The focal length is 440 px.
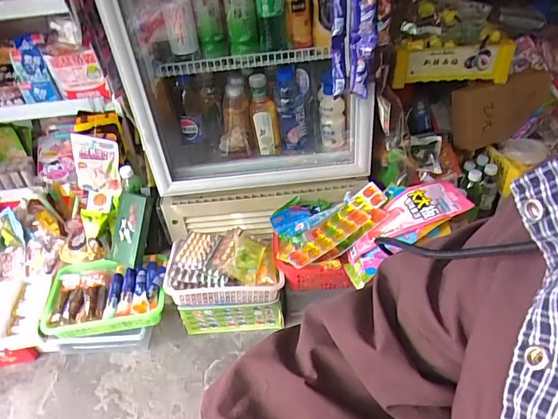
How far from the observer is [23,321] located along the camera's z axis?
1008 millimetres

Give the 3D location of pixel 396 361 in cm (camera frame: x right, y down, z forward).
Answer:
(8.7, 11.2, 32.2)

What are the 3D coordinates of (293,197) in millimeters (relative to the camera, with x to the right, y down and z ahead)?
(36, -29, 1044)

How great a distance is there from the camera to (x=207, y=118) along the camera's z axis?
101.2 centimetres

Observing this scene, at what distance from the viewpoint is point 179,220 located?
107.9 centimetres

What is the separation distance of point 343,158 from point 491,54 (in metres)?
0.426

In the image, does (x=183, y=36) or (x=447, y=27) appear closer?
(x=183, y=36)

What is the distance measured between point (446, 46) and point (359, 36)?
0.362 m

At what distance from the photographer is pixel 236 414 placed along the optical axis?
359 millimetres

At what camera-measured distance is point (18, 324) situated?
1001mm

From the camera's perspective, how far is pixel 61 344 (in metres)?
1.014

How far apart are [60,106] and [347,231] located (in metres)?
0.752

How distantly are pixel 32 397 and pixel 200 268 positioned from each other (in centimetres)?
47.0

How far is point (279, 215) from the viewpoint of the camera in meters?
1.013

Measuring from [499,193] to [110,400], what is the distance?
1066mm

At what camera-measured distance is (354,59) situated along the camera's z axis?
0.834 m

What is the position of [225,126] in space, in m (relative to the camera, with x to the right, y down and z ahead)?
(-0.129, -0.199, 1.052)

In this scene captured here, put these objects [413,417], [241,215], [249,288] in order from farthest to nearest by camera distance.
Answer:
[241,215] → [249,288] → [413,417]

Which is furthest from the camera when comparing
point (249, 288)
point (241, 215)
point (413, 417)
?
point (241, 215)

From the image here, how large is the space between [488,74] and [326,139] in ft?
1.396

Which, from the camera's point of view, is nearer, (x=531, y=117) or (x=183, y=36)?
(x=183, y=36)

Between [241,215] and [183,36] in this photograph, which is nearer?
[183,36]

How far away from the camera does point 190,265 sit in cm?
101.4
